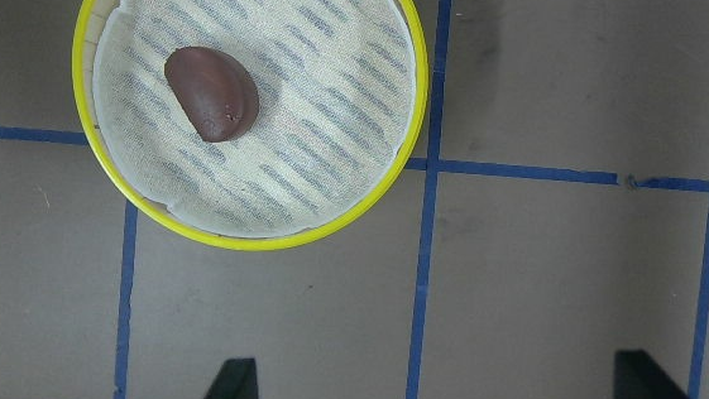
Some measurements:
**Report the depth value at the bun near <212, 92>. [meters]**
0.36 meters

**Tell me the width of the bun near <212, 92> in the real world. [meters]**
0.05 meters

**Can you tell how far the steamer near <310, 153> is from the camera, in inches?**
16 inches

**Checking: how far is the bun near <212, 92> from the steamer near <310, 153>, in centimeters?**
8 centimeters

